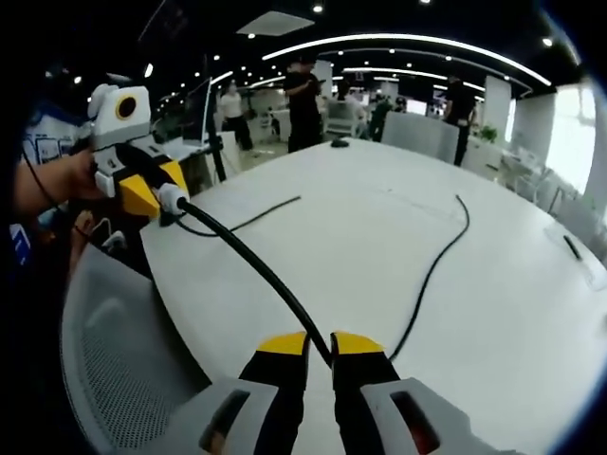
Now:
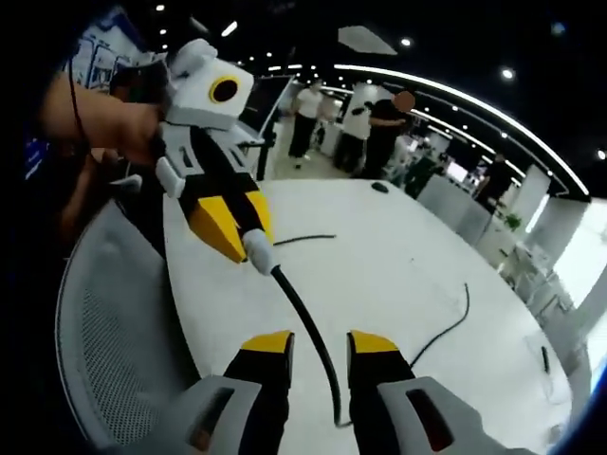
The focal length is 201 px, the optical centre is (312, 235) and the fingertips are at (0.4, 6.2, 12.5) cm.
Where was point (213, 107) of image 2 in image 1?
[125, 123]
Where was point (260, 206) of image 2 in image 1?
[173, 170]
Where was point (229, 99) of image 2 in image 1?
[132, 111]
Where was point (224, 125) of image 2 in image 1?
[140, 133]
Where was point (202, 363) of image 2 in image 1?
[212, 368]
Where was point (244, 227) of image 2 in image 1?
[157, 187]
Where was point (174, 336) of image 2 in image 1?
[177, 347]
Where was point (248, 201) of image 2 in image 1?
[161, 170]
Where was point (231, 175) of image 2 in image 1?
[149, 160]
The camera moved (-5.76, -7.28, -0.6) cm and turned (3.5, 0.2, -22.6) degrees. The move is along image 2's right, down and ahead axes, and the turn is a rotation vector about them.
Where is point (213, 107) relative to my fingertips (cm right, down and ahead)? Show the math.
In image 1: (125, 123)
Lens distortion: too large to triangulate
Depth ≈ 13.6 cm
Right of the camera ≈ -8.8 cm
Down from the camera ≈ -11.4 cm
From the fingertips = (right, down, depth) - fingertips = (-8.8, -11.4, 13.6) - (0.4, 6.2, 12.5) = (-9.2, -17.6, 1.1) cm
Would the fingertips close on that exact spot? no
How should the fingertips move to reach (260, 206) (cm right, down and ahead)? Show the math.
In image 1: (173, 170)
Lens distortion: too large to triangulate
Depth ≈ 15.1 cm
Right of the camera ≈ -4.0 cm
Down from the camera ≈ -2.3 cm
From the fingertips = (right, down, depth) - fingertips = (-4.0, -2.3, 15.1) - (0.4, 6.2, 12.5) = (-4.4, -8.5, 2.6) cm
Would the fingertips close on that exact spot? no
